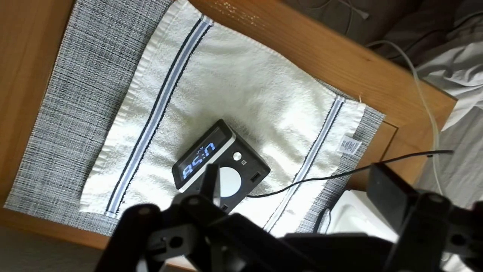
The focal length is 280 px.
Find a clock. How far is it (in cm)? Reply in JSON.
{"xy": [226, 163], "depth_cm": 33.3}
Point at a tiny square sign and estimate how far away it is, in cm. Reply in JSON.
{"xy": [243, 162], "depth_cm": 33.7}
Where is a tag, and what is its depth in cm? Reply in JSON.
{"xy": [349, 144], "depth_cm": 42.9}
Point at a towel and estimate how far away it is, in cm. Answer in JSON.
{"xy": [248, 82], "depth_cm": 37.8}
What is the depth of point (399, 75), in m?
0.416
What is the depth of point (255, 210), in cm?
42.2
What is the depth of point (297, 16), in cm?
36.7
